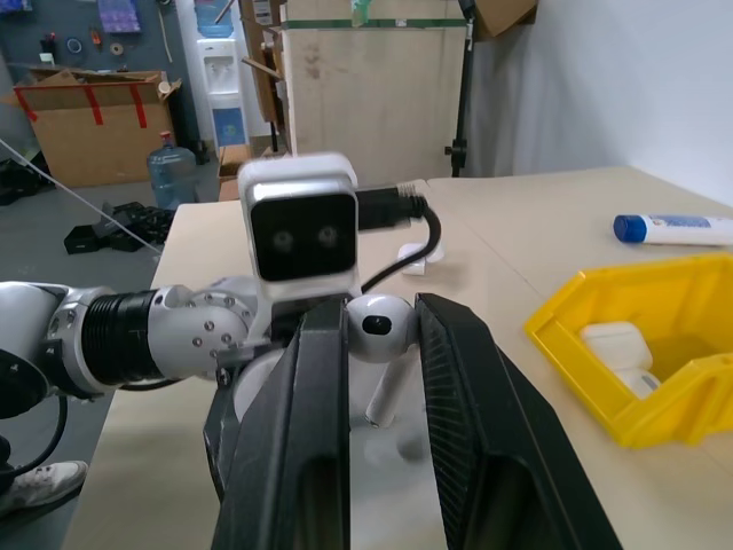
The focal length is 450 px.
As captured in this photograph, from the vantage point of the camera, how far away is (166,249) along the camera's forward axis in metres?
0.577

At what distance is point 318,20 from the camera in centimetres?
99.1

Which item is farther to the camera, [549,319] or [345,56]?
[345,56]

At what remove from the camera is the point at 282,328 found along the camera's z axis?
196 millimetres

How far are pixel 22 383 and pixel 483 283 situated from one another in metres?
0.411

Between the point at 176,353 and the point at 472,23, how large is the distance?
3.560ft

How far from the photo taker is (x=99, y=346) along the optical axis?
0.248 m

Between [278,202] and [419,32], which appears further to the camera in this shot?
[419,32]

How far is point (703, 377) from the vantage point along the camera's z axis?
0.253 m

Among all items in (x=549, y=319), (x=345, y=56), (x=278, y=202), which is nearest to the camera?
(x=278, y=202)

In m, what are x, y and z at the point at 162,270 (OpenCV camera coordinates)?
(-0.235, -0.005, 0.531)

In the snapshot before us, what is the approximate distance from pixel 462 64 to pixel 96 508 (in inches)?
45.78

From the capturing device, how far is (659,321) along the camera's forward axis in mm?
384

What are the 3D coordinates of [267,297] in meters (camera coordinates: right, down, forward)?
(-0.040, 0.009, 0.194)

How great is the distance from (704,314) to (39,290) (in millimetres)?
505

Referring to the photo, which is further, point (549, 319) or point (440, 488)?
point (549, 319)

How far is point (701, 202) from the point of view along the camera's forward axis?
26.55 inches

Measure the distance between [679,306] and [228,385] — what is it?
0.390m

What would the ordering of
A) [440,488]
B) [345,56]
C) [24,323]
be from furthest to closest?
[345,56]
[24,323]
[440,488]

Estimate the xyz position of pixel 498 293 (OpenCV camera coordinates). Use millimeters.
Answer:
(147, 20, 477)

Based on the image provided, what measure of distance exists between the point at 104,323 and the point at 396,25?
40.02 inches

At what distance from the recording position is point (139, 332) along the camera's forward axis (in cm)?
24.9

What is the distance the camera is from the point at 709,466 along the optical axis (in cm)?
28.0
